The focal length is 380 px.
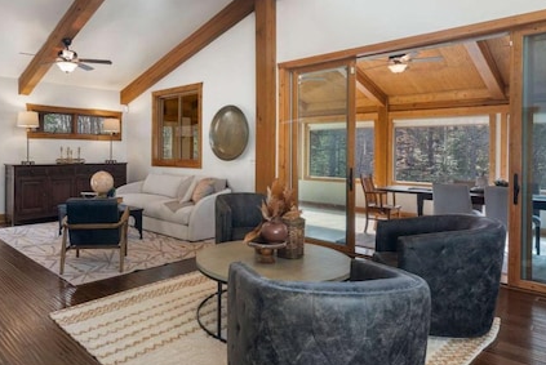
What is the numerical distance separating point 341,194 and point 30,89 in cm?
578

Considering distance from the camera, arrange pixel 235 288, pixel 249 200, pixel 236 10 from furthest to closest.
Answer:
pixel 236 10 > pixel 249 200 > pixel 235 288

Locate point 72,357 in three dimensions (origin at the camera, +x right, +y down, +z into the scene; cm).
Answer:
(-124, 108, 222)

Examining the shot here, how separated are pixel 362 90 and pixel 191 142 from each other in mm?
3751

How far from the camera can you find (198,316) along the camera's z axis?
110 inches

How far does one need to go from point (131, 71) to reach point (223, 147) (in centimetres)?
283

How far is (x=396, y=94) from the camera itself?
839 centimetres

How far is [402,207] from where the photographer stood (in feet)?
25.9

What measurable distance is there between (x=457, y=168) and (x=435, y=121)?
1019 millimetres

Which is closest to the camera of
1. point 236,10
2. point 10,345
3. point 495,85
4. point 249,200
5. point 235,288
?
point 235,288

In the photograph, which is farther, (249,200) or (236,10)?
(236,10)

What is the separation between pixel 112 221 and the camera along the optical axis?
378cm

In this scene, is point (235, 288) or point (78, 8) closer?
point (235, 288)

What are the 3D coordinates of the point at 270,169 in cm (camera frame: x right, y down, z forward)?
(-6, -19, 533)

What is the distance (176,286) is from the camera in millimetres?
3457

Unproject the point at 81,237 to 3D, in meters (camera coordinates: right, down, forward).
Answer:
(-2.02, 0.58, 3.74)

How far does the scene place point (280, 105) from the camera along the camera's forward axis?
5.31m

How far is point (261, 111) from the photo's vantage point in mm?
5350

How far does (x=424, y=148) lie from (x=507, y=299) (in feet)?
16.7

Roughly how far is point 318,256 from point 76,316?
188cm

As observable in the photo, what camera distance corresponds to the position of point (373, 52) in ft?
14.7

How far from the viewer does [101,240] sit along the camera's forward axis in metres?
3.79

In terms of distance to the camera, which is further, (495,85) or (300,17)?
(495,85)
